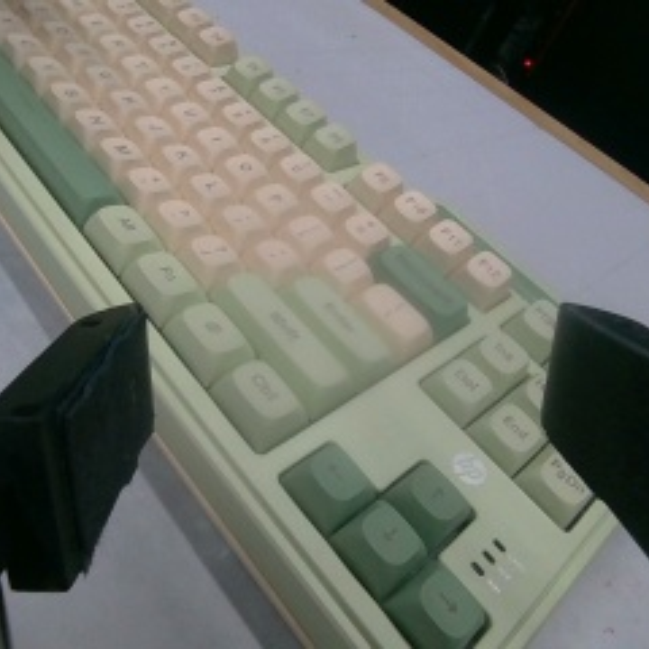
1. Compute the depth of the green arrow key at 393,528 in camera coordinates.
13.9 cm
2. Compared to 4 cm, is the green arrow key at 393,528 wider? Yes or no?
no
